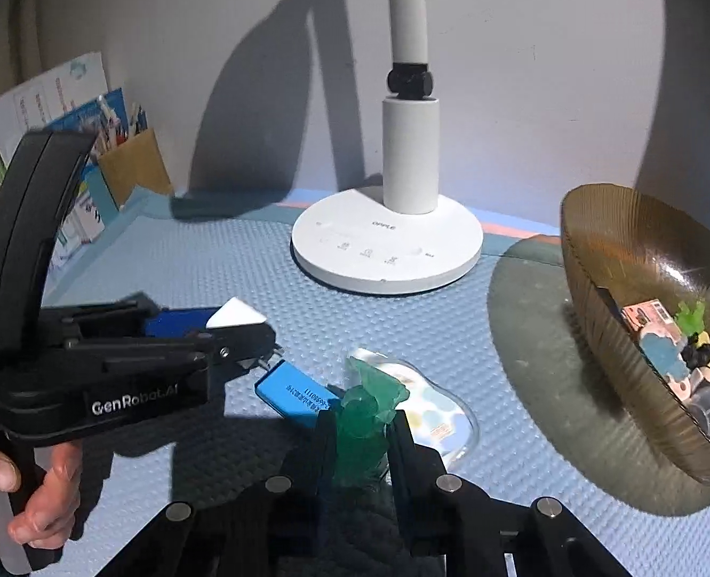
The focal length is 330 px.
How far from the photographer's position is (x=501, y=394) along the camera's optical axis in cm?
15.8

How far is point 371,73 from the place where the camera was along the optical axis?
0.27 m

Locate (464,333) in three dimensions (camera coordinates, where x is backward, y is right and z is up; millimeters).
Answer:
(-192, 67, -26)

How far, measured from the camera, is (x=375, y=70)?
0.884 feet

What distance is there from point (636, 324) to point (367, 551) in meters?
0.21

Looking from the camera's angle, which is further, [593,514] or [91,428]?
[593,514]

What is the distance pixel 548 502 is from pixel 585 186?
22.5 centimetres

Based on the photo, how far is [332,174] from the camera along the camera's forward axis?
0.37m

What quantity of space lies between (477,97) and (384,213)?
0.477ft

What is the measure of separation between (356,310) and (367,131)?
0.689ft

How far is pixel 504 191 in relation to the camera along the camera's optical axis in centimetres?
30.1

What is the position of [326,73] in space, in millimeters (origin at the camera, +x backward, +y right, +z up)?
(-285, -29, 223)

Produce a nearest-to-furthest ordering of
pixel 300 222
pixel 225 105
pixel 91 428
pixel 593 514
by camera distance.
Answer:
pixel 91 428 → pixel 593 514 → pixel 300 222 → pixel 225 105

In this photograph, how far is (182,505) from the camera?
0.190ft

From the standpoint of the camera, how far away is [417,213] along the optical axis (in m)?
0.27

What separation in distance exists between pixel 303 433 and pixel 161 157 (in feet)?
1.48

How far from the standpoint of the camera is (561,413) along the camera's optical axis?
0.470 feet

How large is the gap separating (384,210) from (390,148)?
5.7 centimetres

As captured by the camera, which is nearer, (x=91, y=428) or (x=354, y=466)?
(x=91, y=428)

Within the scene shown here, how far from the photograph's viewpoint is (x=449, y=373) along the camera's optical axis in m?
0.17

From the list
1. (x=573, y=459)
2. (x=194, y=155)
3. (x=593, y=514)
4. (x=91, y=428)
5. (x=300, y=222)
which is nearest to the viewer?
(x=91, y=428)

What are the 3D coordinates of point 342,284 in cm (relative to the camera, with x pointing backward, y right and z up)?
(-22.0, -0.8, 0.3)

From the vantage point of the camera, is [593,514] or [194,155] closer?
[593,514]
